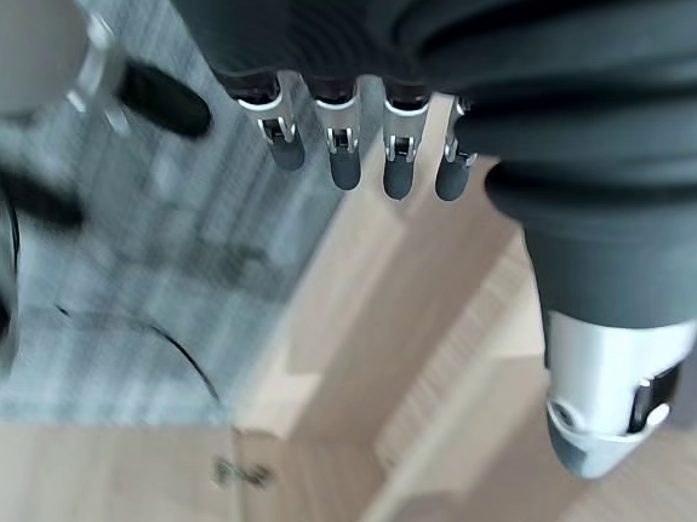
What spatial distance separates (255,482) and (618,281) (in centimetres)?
70.9

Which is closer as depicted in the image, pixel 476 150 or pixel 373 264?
pixel 476 150

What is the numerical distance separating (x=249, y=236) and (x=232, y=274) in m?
0.08

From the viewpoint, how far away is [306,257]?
71.7cm

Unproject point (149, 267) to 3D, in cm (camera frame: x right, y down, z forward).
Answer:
(-33.0, 1.2, 65.9)

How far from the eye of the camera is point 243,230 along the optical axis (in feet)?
2.21

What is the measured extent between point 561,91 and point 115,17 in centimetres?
62.6

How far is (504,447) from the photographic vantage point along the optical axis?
16.41 inches

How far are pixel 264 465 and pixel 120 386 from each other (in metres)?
0.32

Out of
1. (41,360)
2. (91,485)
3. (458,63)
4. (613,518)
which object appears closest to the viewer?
(458,63)

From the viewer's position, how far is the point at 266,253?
70.3 cm

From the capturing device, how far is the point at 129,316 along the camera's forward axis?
683mm

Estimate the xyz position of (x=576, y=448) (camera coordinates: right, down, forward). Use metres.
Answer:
(0.042, 0.034, 0.065)

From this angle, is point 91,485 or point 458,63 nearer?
point 458,63

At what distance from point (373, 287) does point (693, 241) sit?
68.2 centimetres

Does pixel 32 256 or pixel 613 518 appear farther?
pixel 32 256

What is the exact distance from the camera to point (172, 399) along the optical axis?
744 mm

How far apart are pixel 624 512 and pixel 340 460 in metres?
0.47

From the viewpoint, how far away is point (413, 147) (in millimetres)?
171

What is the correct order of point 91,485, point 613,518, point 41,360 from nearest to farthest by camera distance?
point 613,518 → point 91,485 → point 41,360

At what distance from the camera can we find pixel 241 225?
2.201 feet

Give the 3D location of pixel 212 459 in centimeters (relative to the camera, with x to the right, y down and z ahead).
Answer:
(-22.9, 33.7, 63.5)

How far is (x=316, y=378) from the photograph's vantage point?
0.78 meters
